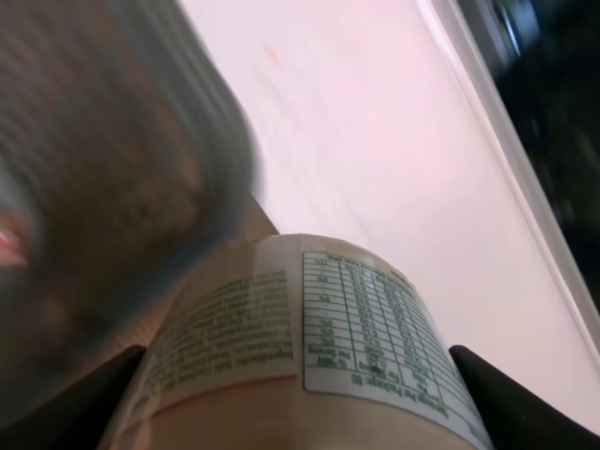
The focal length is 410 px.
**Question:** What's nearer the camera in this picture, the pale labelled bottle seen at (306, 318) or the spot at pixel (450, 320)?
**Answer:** the pale labelled bottle seen at (306, 318)

